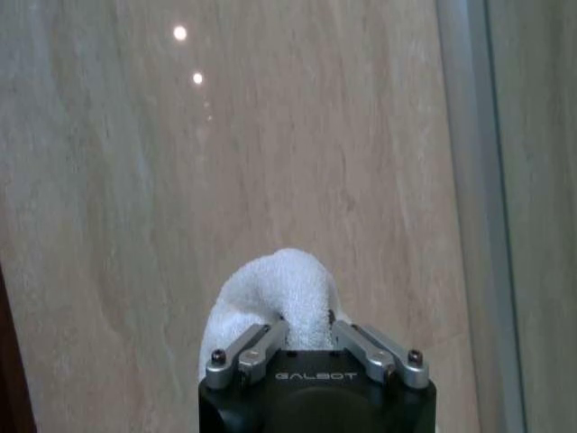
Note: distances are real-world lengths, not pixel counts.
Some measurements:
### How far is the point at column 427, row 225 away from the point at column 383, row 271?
Approx. 6.7 centimeters.

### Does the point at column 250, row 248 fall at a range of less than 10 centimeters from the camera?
No.

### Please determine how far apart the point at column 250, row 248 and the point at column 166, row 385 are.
Approx. 13.8 centimeters.

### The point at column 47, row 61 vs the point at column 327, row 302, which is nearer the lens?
The point at column 327, row 302.

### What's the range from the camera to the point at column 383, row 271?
Approx. 33.7 centimeters.

